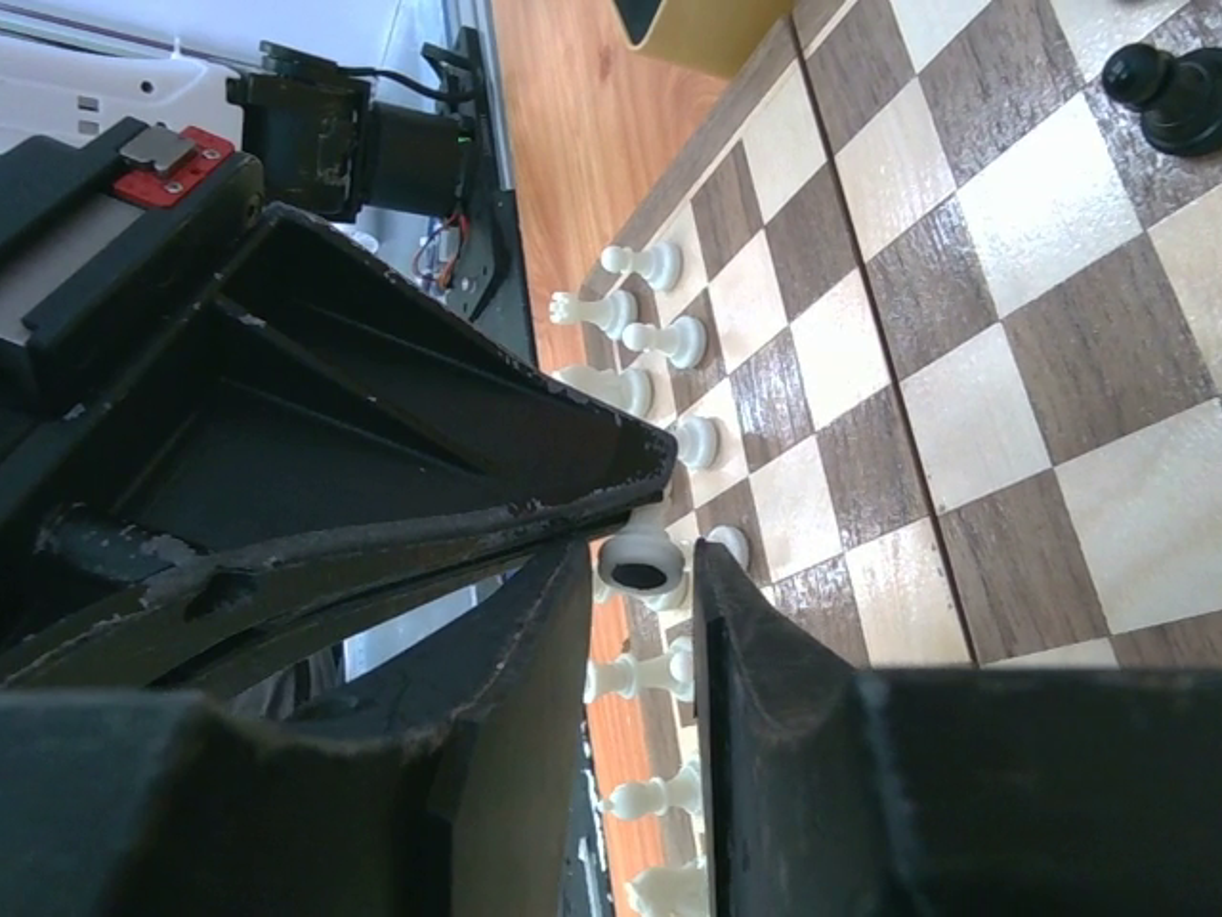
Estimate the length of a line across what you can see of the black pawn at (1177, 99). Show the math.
Physical size: about 1.4 cm
Edges: (1175, 155), (1180, 58)
Size in pixels = sqrt((1180 - 1175)^2 + (155 - 58)^2) = 97 px
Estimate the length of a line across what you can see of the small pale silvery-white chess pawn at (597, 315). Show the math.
Physical size: about 2.9 cm
Edges: (550, 315), (636, 315)
Size in pixels = 636 - 550 = 86 px
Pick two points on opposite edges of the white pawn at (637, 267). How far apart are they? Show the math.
Physical size: about 2.4 cm
Edges: (604, 267), (680, 267)
Size in pixels = 680 - 604 = 76 px
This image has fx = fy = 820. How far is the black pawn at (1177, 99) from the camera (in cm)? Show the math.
Distance from the camera = focal length * physical size / size in pixels = 820 * 1.4 / 97 = 11.8 cm
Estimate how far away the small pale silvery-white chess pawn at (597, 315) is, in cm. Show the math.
Distance from the camera = focal length * physical size / size in pixels = 820 * 2.9 / 86 = 27.7 cm
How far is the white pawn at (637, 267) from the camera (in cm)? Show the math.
Distance from the camera = focal length * physical size / size in pixels = 820 * 2.4 / 76 = 25.9 cm
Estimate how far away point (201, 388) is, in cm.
12.3
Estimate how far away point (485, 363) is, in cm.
14.8
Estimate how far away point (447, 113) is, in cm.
53.6
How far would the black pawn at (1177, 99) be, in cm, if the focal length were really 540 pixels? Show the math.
Distance from the camera = focal length * physical size / size in pixels = 540 * 1.4 / 97 = 7.8 cm
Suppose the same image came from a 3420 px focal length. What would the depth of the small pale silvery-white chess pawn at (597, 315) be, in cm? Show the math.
Distance from the camera = focal length * physical size / size in pixels = 3420 * 2.9 / 86 = 115.3 cm
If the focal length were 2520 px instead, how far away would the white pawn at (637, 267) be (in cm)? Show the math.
Distance from the camera = focal length * physical size / size in pixels = 2520 * 2.4 / 76 = 79.6 cm
